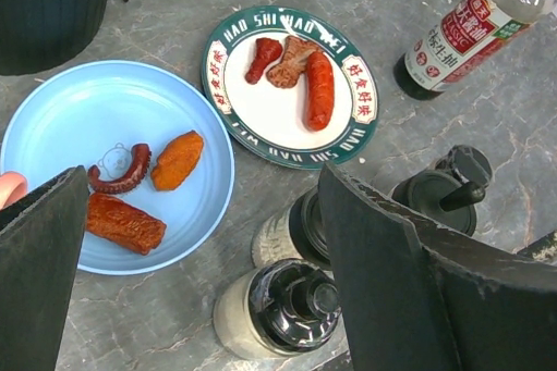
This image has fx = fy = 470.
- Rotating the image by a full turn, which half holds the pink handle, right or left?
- Left
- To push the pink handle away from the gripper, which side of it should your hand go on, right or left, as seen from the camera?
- Right
